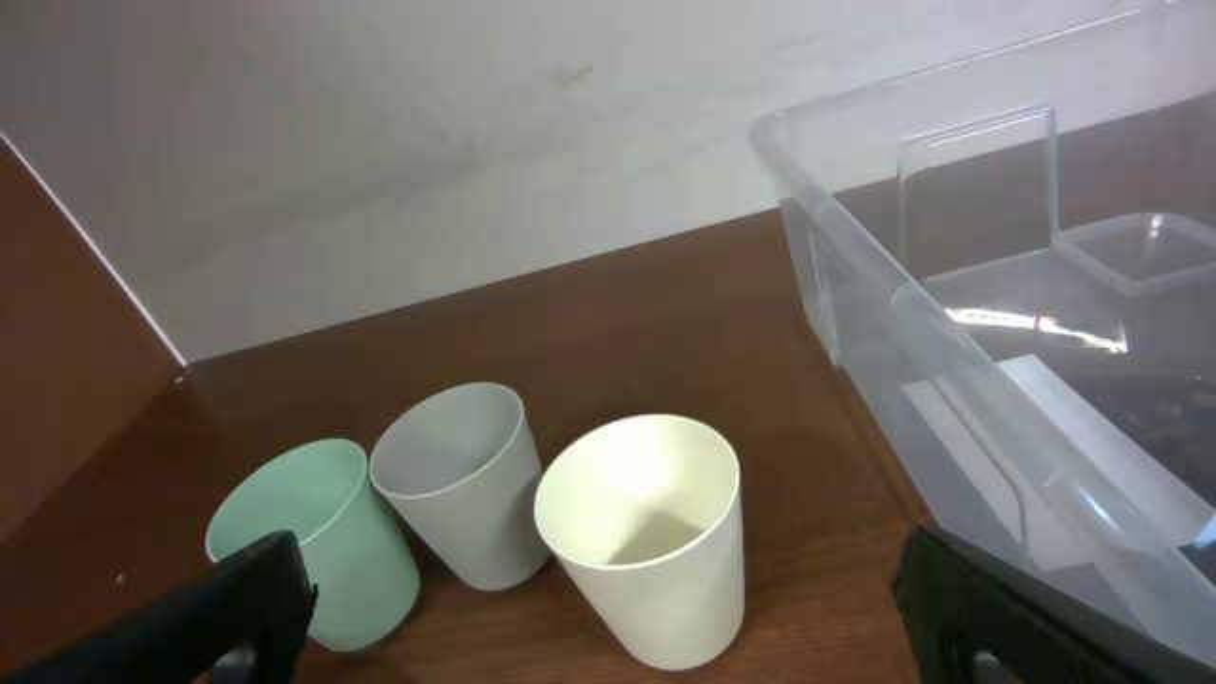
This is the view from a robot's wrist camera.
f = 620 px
**Question:** Hit the mint green cup at column 306, row 494 sideways toward the farthest side edge of the frame. Which way is that, left or right?
**Answer:** Right

**Question:** If we cropped this photo down to only its right half, would the mint green cup at column 306, row 494 still be in it?
**Answer:** No

